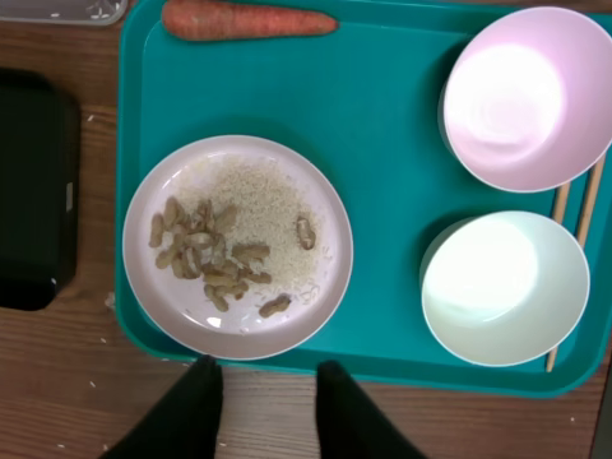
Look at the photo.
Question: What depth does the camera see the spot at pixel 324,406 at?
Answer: Roughly 8.2 cm from the viewpoint.

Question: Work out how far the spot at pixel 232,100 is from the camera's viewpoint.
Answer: I'd say 32.6 cm.

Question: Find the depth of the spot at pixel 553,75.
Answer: 32.0 cm from the camera.

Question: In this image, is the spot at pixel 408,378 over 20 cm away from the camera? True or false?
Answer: true

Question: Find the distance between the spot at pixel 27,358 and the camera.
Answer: I'd say 36.6 cm.

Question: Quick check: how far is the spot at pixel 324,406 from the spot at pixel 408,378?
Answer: Close to 31.1 cm.

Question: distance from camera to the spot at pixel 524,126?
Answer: 33.2 cm from the camera.

